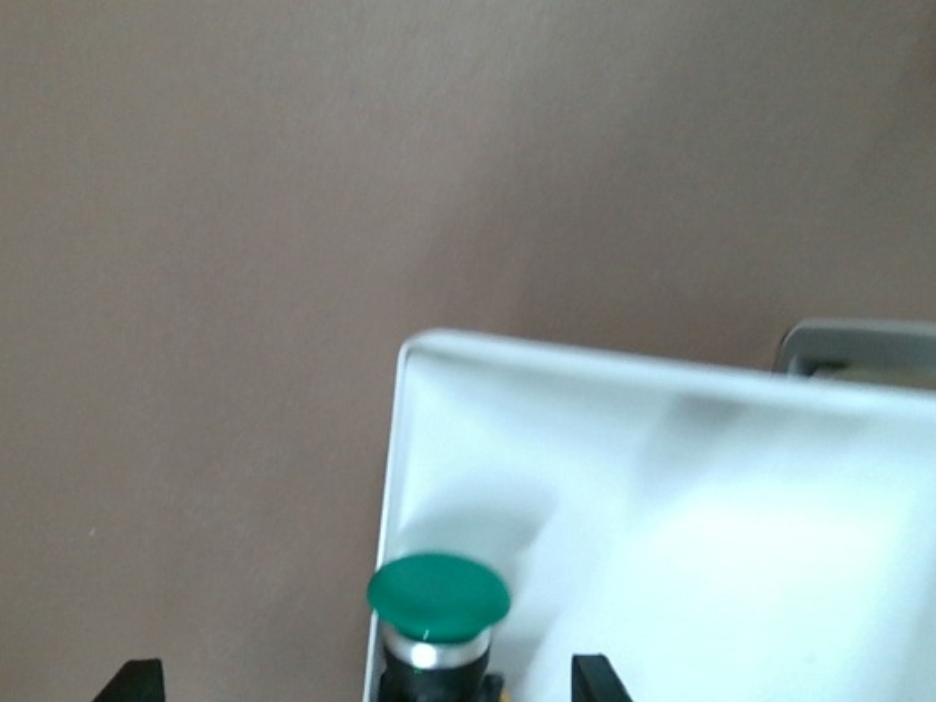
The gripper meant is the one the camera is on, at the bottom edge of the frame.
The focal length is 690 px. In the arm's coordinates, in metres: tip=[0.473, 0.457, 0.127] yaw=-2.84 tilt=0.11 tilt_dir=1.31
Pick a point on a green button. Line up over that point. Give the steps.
Green button: at (442, 602)
Where the gripper would land: (379, 611)
Gap right in the image ~ 0.017 m
Gap up in the image ~ 0.001 m
Image right, in the arm's axes = (cos(yaw), sin(yaw)) = (cos(-2.84), sin(-2.84)) = (-0.955, -0.297)
Image up, in the arm's axes = (-sin(yaw), cos(yaw)) = (0.297, -0.955)
Move = gap right * image right + gap up * image up = 0.017 * (-0.955, -0.297) + 0.001 * (0.297, -0.955) = (-0.016, -0.006) m
New position = tip + move = (0.473, 0.457) + (-0.016, -0.006) = (0.457, 0.451) m
Length of the move = sqrt((-0.016)**2 + (-0.006)**2) = 0.017 m
Lined up before the move (within 0.02 m)? 0.017 < 0.02, so yes
